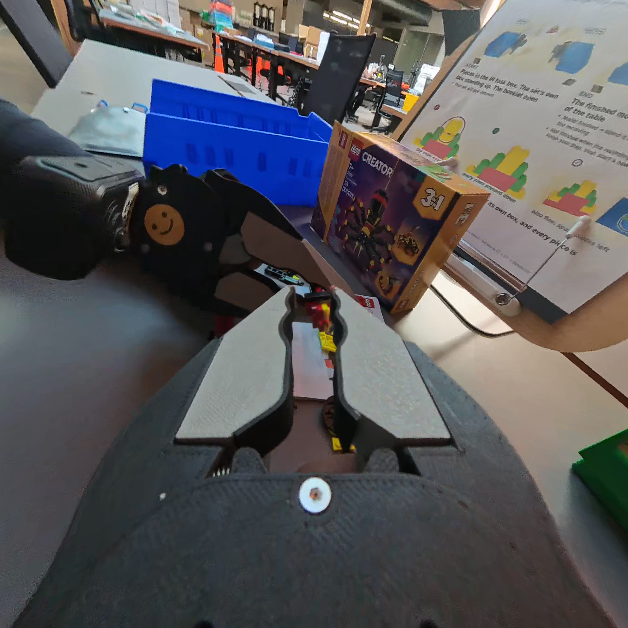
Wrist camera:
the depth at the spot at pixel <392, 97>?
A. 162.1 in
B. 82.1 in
A.
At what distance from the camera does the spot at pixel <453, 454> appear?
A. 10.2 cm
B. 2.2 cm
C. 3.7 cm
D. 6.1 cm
D.
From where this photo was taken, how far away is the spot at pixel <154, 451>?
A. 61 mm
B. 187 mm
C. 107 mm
A.
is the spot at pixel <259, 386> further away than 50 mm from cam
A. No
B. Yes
B.
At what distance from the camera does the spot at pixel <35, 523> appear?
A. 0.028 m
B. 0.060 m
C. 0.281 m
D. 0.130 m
D.
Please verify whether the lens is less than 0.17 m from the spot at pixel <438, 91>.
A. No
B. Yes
A.
